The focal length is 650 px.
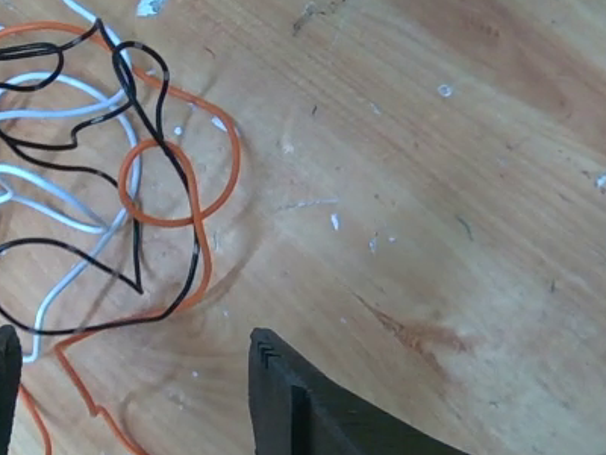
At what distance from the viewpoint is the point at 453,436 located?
169 millimetres

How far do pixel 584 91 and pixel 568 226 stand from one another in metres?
0.030

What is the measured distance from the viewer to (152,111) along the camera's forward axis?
178mm

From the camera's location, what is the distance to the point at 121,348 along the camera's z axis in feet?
0.595

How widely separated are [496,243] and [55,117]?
0.402 feet

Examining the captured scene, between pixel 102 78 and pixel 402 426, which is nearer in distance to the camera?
pixel 402 426

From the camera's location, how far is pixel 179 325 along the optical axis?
17.9cm

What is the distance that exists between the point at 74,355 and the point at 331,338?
75mm

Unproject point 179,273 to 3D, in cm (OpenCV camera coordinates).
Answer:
(-3.4, 1.3, 17.8)

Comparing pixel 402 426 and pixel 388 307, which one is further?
pixel 388 307

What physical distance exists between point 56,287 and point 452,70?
0.397ft

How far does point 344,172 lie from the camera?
171mm

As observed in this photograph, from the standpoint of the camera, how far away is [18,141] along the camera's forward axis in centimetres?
18.3

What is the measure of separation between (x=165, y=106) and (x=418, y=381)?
0.320 ft

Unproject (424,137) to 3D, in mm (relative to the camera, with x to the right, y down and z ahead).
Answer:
(28, -22, 168)

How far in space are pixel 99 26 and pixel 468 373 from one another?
0.419 feet

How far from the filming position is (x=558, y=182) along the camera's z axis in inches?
6.48

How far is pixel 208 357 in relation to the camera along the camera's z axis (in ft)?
0.583

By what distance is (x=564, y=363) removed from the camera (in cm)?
16.6

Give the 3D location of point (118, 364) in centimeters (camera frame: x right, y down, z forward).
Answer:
(-5.3, 4.0, 18.2)
